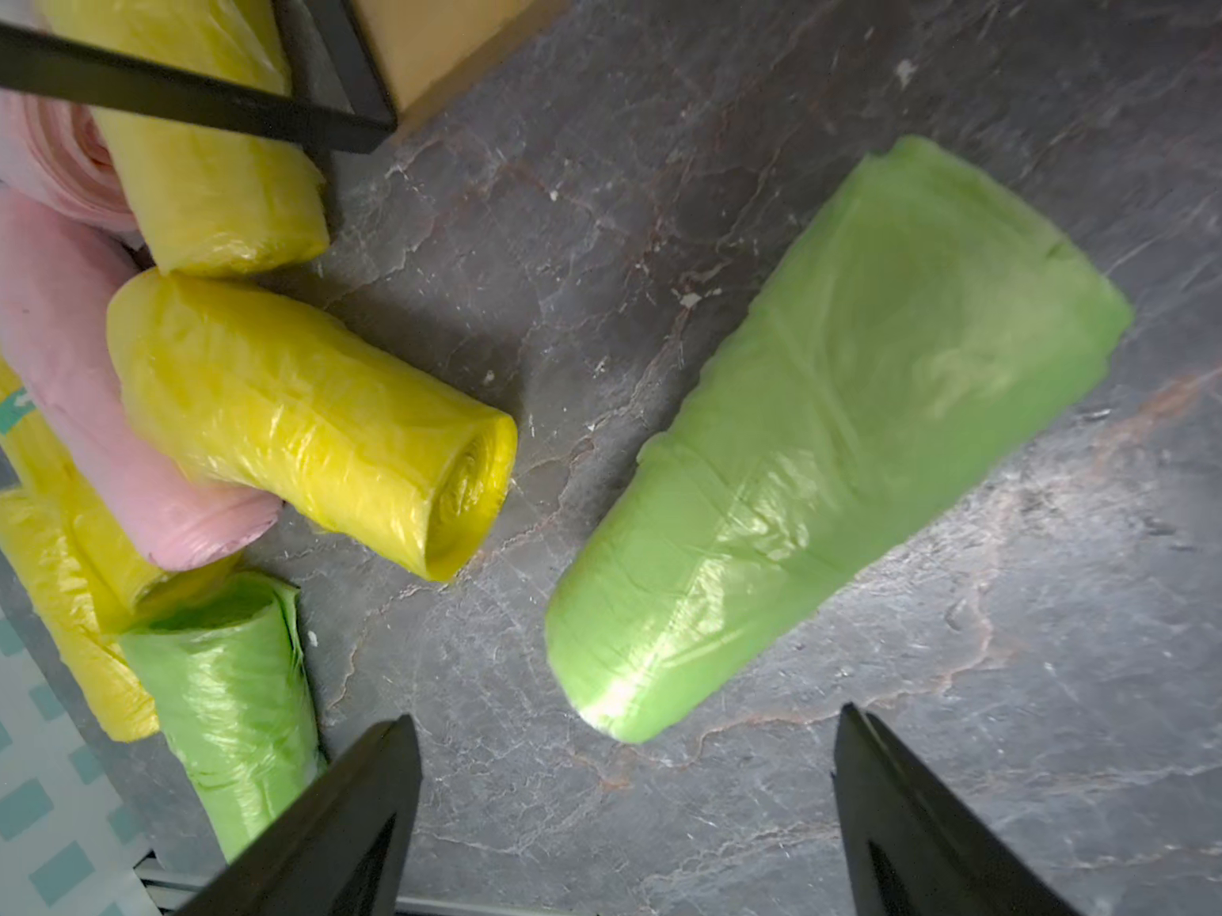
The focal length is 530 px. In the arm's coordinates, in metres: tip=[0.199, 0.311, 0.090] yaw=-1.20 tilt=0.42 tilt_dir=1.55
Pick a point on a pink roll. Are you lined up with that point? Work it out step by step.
Pink roll: at (41, 271)
Where the gripper would land: (678, 645)
Gap right in the picture: about -0.247 m
Gap up in the picture: about 0.078 m
Picture right, in the arm's axes = (cos(yaw), sin(yaw)) = (cos(-1.20), sin(-1.20)) = (0.362, -0.932)
Picture up, in the arm's axes = (-sin(yaw), cos(yaw)) = (0.932, 0.362)
Move = gap right * picture right + gap up * picture up = -0.247 * (0.362, -0.932) + 0.078 * (0.932, 0.362) = (-0.017, 0.258) m
Target = tip + move = (0.199, 0.311) + (-0.017, 0.258) = (0.182, 0.569) m
Distance to move = sqrt((-0.017)^2 + 0.258^2) = 0.259 m
Lined up (within 0.02 m)? 0.259 >= 0.02, so no
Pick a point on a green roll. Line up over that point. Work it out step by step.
Green roll: at (934, 324)
Where the gripper would land: (678, 645)
Gap right in the picture: about 0.041 m
Gap up in the picture: about 0.071 m
Picture right, in the arm's axes = (cos(yaw), sin(yaw)) = (cos(-1.20), sin(-1.20)) = (0.362, -0.932)
Picture up, in the arm's axes = (-sin(yaw), cos(yaw)) = (0.932, 0.362)
Move = gap right * picture right + gap up * picture up = 0.041 * (0.362, -0.932) + 0.071 * (0.932, 0.362) = (0.081, -0.013) m
Target = tip + move = (0.199, 0.311) + (0.081, -0.013) = (0.280, 0.298) m
Distance to move = sqrt(0.081^2 + (-0.013)^2) = 0.082 m
Lined up before moving (within 0.02 m)? 0.082 >= 0.02, so no
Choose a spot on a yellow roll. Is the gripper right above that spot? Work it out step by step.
Yellow roll: at (257, 390)
Where the gripper would land: (678, 645)
Gap right in the picture: about -0.133 m
Gap up in the picture: about 0.046 m
Picture right, in the arm's axes = (cos(yaw), sin(yaw)) = (cos(-1.20), sin(-1.20)) = (0.362, -0.932)
Picture up, in the arm's axes = (-sin(yaw), cos(yaw)) = (0.932, 0.362)
Move = gap right * picture right + gap up * picture up = -0.133 * (0.362, -0.932) + 0.046 * (0.932, 0.362) = (-0.005, 0.141) m
Target = tip + move = (0.199, 0.311) + (-0.005, 0.141) = (0.194, 0.452) m
Distance to move = sqrt((-0.005)^2 + 0.141^2) = 0.141 m
Lined up (within 0.02 m)? 0.141 >= 0.02, so no
